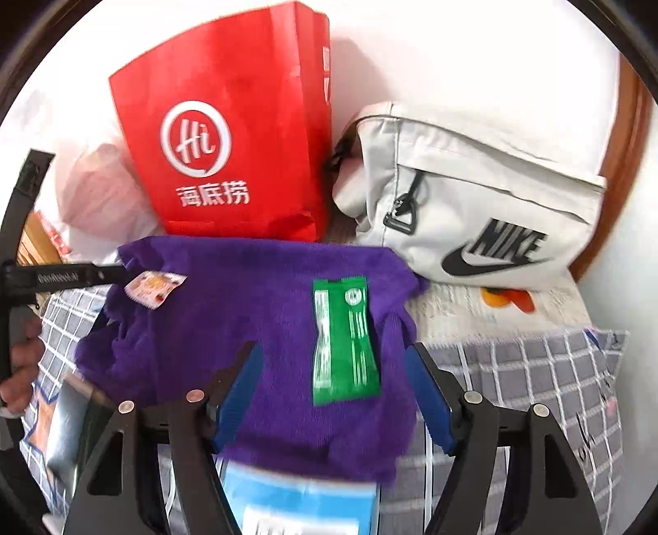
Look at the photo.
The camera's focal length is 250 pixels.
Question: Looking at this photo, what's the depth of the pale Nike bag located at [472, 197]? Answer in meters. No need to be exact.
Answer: 0.20 metres

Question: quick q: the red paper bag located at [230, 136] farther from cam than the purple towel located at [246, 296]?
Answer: No

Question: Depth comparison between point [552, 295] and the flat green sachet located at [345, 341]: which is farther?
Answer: Point [552, 295]

